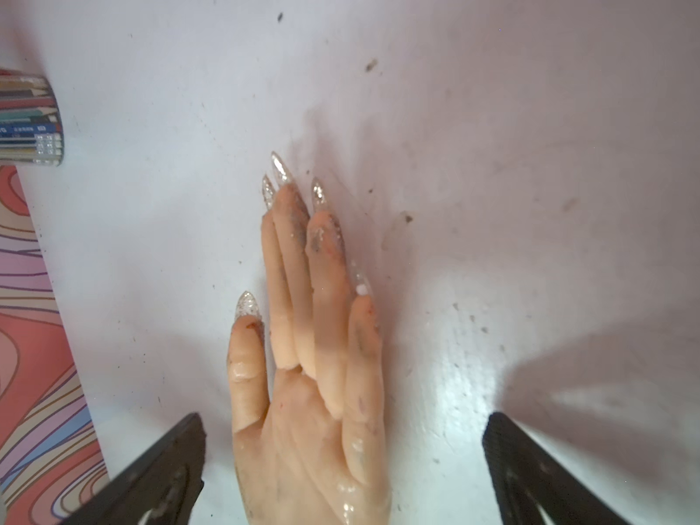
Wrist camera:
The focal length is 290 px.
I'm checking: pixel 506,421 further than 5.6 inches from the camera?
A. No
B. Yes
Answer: A.
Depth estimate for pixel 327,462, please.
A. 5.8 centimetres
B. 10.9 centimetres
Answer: B.
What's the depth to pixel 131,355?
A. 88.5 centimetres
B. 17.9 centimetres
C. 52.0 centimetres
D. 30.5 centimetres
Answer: D.
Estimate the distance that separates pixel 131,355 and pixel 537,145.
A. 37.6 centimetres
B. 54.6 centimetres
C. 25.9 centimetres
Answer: A.
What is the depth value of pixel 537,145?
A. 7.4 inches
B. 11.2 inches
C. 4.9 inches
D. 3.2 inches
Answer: D.
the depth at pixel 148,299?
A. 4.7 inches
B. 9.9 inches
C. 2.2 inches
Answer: B.
